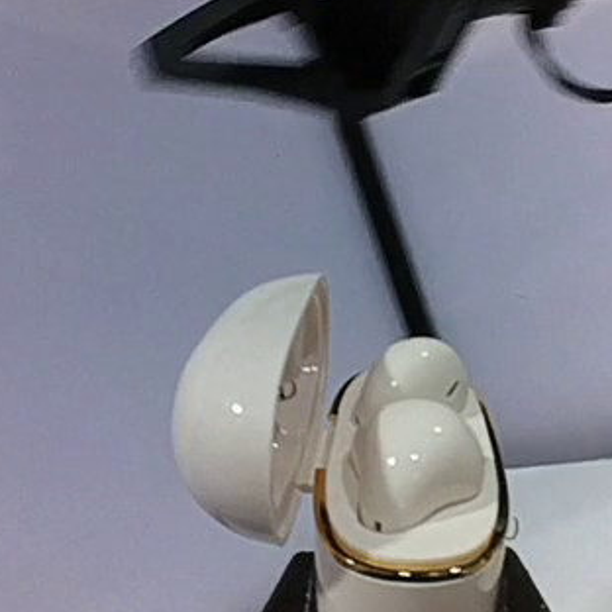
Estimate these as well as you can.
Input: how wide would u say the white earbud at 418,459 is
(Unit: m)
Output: 0.014 m
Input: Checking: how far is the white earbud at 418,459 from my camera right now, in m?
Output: 0.066 m
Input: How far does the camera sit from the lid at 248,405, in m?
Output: 0.075 m
